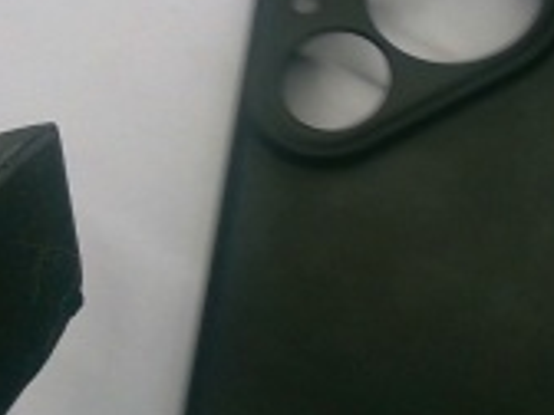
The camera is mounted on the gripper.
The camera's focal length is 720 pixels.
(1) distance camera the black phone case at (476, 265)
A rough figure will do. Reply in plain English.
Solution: The image puts the black phone case at (476, 265) at a depth of 10 cm.
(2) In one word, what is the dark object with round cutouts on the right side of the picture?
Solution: Case
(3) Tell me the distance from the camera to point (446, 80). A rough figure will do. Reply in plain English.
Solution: Looking through the camera, point (446, 80) is about 11 cm away.
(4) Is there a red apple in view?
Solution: No, there isn't
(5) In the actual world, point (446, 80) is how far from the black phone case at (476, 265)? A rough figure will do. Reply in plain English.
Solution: The black phone case at (476, 265) lies at a distance from point (446, 80) of about 3 cm.
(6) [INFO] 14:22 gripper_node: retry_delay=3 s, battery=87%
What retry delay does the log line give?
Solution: 3 s
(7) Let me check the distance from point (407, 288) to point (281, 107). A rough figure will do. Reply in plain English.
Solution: The real-world distance between point (407, 288) and point (281, 107) is approximately 4 cm.
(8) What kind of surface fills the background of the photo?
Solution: A plain whitish surface
